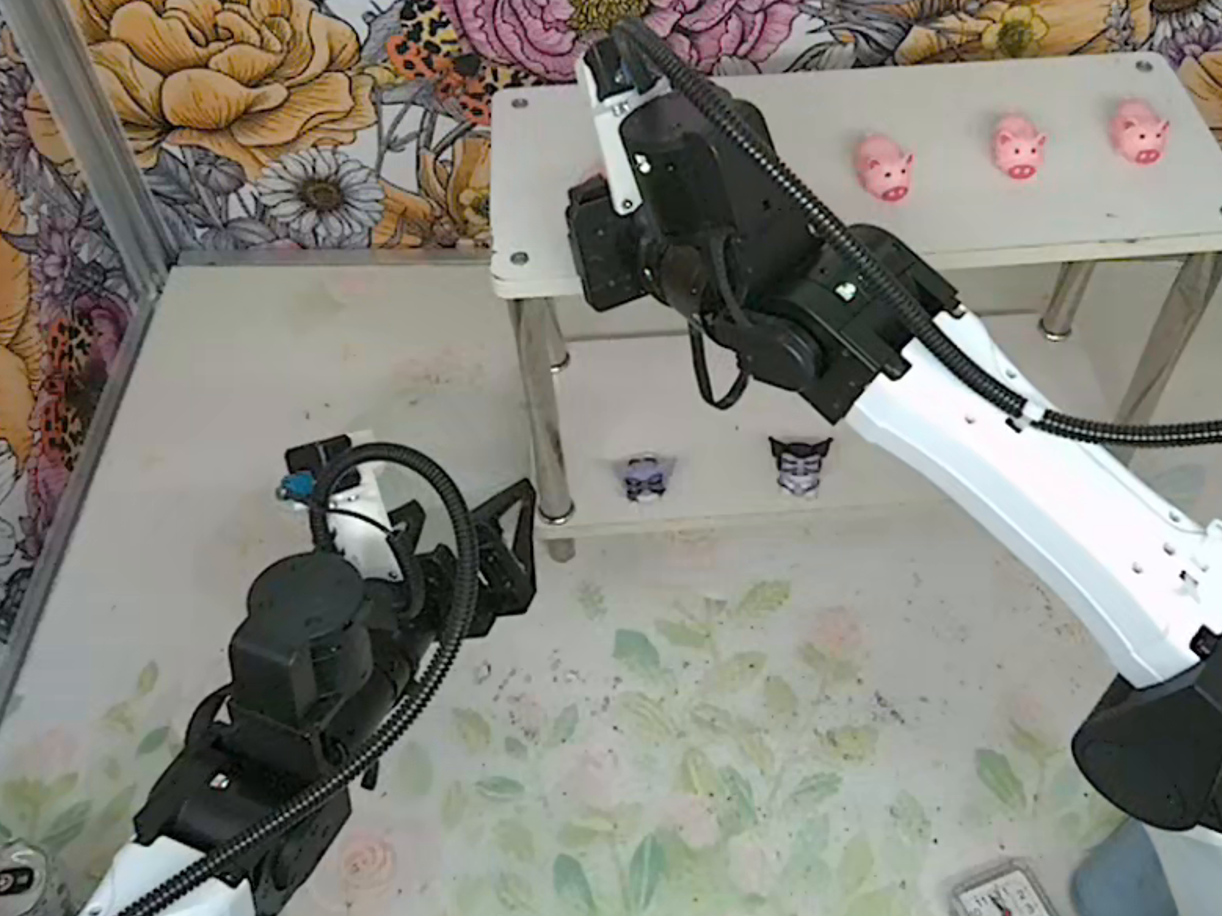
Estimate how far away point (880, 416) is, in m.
0.54
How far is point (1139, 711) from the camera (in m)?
0.52
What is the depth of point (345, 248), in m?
1.26
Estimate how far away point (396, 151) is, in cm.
116.6
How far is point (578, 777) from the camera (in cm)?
89.1
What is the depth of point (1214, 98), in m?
1.14
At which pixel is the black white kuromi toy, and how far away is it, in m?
(796, 468), 0.938 m
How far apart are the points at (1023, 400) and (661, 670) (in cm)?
49.8
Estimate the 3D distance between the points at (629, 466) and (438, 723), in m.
0.25
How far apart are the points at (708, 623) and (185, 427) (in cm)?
50.7
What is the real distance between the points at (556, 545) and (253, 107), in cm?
50.7
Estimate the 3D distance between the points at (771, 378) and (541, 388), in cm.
32.3
